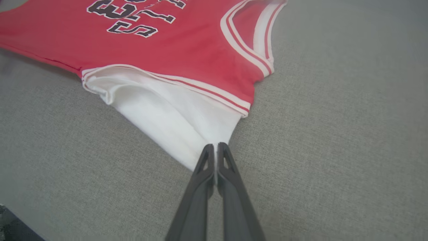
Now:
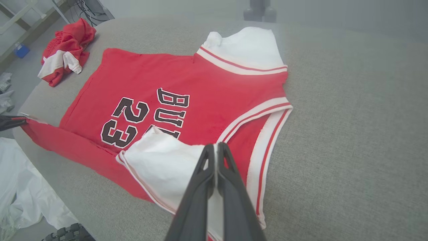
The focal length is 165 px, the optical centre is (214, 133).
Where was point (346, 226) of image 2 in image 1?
[289, 158]
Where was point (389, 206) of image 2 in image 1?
[330, 140]
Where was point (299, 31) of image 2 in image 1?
out of view
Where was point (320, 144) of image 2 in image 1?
[270, 84]
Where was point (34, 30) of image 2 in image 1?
out of view
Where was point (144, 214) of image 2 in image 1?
[71, 158]
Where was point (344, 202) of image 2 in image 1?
[289, 136]
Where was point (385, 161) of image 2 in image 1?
[329, 101]
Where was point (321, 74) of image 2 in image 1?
[278, 25]
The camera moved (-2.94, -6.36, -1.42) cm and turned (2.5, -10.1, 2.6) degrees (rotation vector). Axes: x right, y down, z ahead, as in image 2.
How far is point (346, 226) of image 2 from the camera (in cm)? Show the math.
In image 1: (289, 158)
Lens distortion: too large to triangulate
Estimated depth ≈ 15.3 cm
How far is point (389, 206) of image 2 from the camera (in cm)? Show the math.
In image 1: (330, 140)
Lens distortion: too large to triangulate
Estimated depth ≈ 15.1 cm
